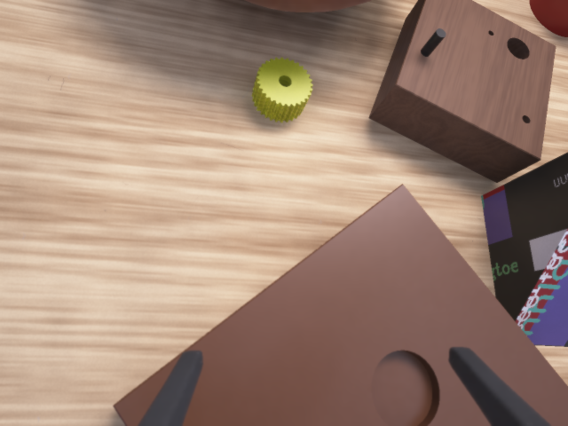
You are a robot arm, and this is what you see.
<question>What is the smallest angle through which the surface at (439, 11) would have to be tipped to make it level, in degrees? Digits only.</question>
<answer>0</answer>
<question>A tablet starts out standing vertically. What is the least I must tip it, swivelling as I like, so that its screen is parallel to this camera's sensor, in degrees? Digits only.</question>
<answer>67</answer>
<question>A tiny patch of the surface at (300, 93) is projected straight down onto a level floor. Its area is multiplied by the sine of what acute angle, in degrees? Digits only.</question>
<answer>90</answer>
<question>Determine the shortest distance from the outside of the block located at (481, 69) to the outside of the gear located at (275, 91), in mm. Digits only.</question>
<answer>43</answer>
